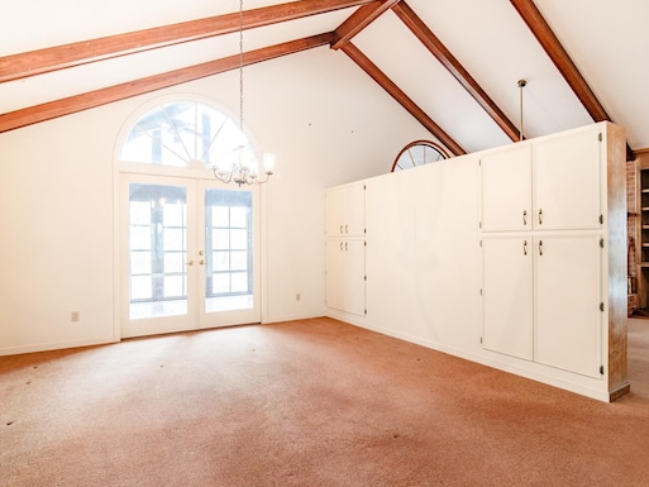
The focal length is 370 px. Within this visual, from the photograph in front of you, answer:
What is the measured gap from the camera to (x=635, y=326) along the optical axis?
536cm

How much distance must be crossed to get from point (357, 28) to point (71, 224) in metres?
4.42

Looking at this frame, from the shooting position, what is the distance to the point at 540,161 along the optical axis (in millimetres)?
3221

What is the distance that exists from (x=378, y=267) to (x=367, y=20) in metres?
3.26

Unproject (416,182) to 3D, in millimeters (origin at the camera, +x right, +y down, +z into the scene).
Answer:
(1109, -732, 4477)

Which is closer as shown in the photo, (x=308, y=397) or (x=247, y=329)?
(x=308, y=397)

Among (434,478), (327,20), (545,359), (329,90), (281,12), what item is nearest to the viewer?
(434,478)

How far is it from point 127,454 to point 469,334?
3.19m

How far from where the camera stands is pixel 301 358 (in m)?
3.89

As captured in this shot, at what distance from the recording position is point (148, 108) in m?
4.68

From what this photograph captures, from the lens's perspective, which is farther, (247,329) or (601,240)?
(247,329)

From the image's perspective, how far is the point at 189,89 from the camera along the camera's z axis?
492 cm

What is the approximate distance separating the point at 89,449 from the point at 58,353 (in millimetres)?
2409

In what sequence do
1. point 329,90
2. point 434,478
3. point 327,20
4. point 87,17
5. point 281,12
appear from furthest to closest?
point 329,90 → point 327,20 → point 281,12 → point 87,17 → point 434,478

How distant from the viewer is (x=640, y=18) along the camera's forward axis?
13.0 ft

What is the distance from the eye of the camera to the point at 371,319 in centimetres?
519

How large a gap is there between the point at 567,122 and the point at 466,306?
3631mm

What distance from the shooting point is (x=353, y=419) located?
2555mm

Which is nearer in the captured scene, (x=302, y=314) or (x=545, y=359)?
(x=545, y=359)

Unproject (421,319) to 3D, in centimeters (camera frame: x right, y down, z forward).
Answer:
(115, 90, 443)

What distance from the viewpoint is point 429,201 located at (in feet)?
14.2

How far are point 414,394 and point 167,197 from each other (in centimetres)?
382

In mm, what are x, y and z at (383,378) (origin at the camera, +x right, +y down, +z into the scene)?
(527, 1205, 3324)
